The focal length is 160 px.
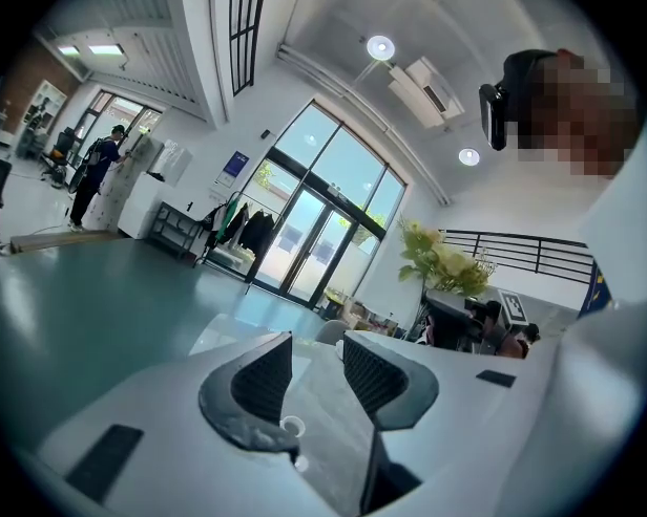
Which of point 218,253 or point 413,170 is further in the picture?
point 413,170

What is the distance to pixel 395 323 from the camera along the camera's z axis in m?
3.85

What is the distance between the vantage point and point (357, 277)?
4.12 meters

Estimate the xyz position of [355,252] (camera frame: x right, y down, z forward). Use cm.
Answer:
(81.8, -16.2, 398.7)

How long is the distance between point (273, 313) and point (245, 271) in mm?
1230

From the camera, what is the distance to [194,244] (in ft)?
7.71

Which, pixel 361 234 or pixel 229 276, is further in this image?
pixel 361 234

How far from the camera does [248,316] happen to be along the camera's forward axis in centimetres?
194.9

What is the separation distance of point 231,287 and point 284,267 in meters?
1.20

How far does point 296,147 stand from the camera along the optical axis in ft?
9.99

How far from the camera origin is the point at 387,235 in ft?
13.57

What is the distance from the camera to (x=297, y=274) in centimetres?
349.2

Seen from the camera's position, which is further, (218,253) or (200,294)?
(218,253)

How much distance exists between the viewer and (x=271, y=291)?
3318 mm

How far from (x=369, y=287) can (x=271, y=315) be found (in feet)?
8.35

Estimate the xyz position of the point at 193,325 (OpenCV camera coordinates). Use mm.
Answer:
(-1221, 641, 1171)

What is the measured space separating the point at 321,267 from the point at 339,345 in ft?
9.76
